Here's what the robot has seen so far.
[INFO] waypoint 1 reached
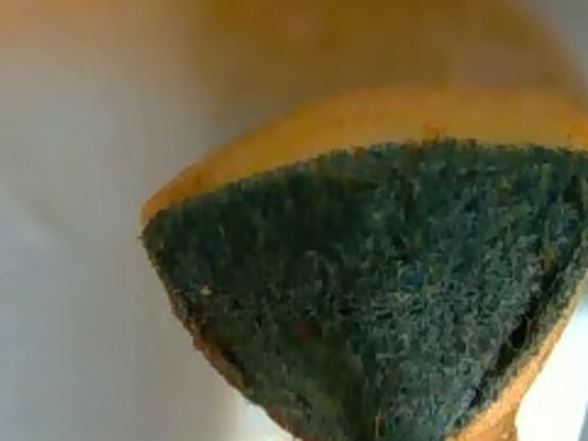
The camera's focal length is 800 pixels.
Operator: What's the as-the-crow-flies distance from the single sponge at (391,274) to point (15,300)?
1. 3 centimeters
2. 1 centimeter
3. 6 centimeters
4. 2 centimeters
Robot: 3
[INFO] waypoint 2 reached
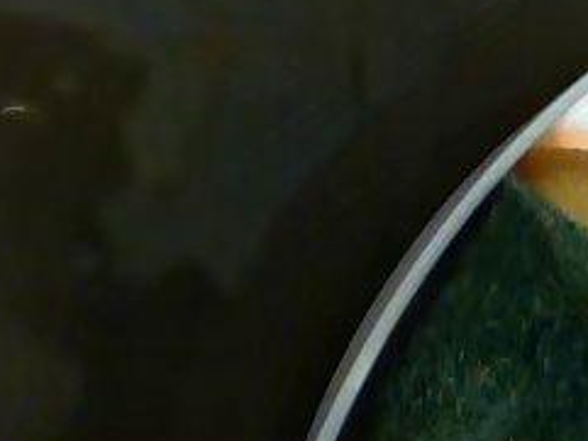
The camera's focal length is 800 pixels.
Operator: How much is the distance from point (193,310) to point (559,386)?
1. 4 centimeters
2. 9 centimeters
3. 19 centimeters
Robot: 1
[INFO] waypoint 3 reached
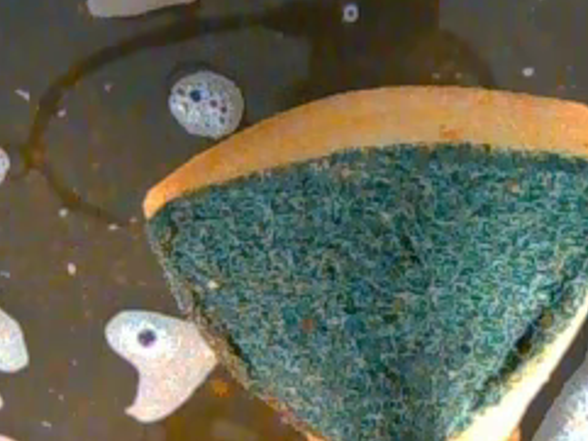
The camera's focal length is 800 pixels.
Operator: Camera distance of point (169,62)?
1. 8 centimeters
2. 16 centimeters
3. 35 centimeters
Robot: 2
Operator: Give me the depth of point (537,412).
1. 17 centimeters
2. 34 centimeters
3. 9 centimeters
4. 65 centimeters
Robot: 1
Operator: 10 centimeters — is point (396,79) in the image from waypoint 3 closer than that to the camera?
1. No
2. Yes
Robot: 1
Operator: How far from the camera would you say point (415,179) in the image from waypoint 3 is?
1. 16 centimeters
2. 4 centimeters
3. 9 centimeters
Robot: 3
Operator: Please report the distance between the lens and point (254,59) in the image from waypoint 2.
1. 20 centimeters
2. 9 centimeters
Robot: 2
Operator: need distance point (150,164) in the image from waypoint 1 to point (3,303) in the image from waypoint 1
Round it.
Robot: 3 centimeters
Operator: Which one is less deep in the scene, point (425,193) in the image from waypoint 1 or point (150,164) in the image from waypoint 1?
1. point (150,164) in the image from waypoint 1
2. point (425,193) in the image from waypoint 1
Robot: 2
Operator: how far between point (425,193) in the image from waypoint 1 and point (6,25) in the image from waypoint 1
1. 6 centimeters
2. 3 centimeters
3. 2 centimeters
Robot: 1
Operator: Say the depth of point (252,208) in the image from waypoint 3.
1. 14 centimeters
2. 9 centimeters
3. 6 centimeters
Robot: 2
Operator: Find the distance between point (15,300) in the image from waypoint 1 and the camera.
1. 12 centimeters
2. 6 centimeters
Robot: 1
